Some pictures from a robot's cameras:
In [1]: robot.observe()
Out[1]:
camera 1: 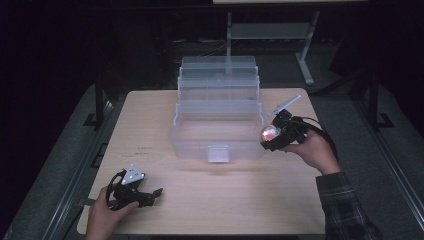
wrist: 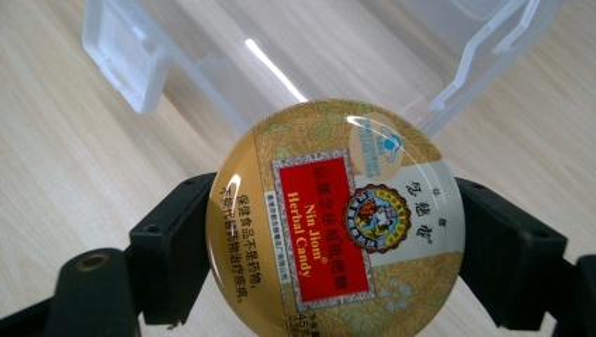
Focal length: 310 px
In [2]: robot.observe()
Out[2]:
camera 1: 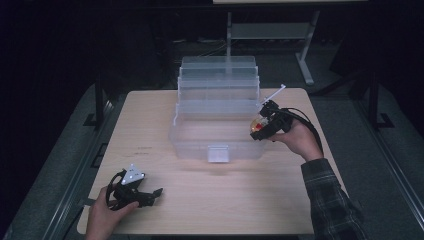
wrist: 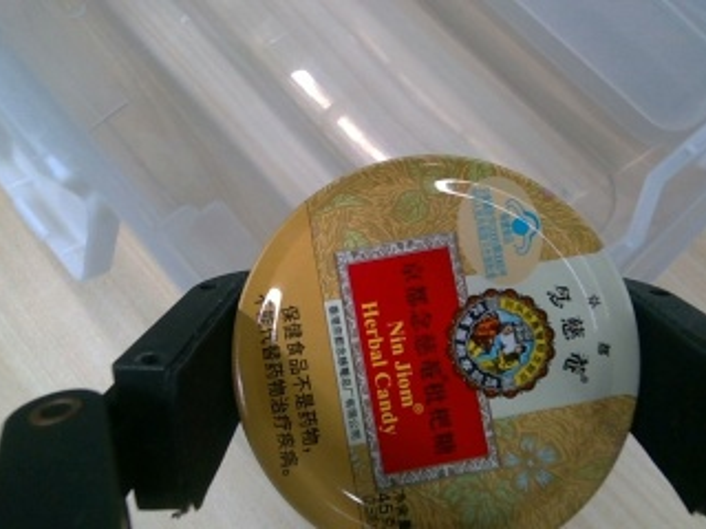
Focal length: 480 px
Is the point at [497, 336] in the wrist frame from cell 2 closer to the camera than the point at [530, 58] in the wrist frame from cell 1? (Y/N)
Y
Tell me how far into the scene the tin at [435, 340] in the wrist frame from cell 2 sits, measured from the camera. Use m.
0.069 m
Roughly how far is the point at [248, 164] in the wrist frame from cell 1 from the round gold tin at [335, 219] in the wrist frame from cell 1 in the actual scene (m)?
0.024 m
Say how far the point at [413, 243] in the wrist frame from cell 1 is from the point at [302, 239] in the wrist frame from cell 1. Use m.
0.025 m
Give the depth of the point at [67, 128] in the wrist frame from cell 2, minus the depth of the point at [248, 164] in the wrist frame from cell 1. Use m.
0.072 m
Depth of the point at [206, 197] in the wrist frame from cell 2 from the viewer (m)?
0.240 m
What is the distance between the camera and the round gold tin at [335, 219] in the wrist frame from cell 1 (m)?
0.069 m
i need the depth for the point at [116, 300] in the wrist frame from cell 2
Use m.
0.229 m
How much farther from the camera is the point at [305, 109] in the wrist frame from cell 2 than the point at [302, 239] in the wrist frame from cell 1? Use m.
0.181 m
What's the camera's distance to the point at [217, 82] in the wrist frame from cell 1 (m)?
0.254 m
